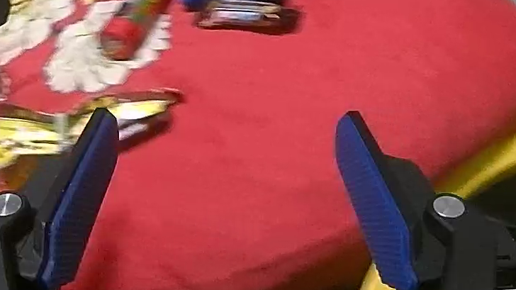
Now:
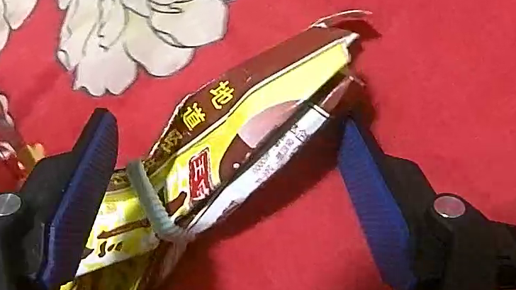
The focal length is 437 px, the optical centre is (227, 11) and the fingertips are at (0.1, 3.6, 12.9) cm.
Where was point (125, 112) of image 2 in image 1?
[64, 101]
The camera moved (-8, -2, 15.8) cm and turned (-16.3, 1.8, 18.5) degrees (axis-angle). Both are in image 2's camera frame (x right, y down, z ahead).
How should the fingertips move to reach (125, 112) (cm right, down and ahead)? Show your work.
Same point in image 1: (64, 101)
Lens distortion: too large to triangulate
Depth ~ 15.8 cm
Right of the camera ~ -3.8 cm
Down from the camera ~ 3.8 cm
Offset = (right, down, depth) - fingertips = (-3.8, 3.8, 15.8) - (0.1, 3.6, 12.9) = (-3.9, 0.2, 2.9) cm
Would the fingertips close on that exact spot? no
